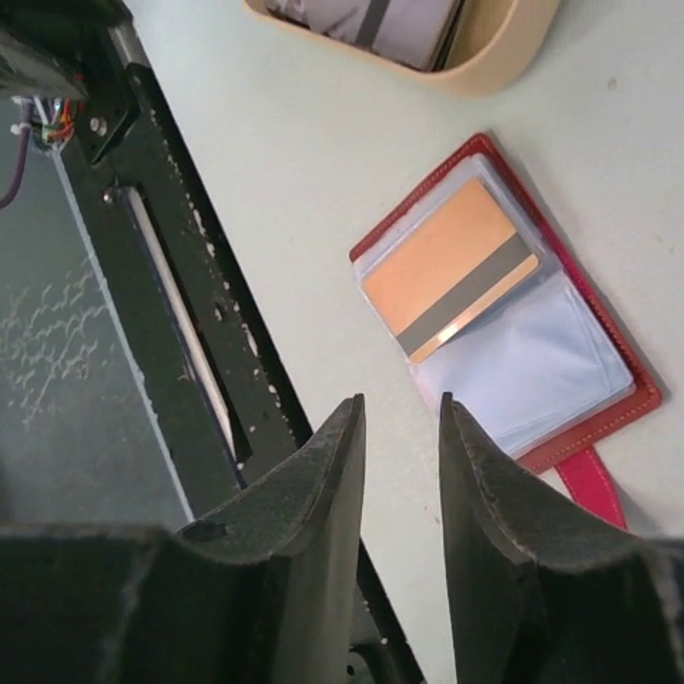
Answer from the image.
side offset from the gripper to the red card holder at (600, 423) ... right 90 millimeters
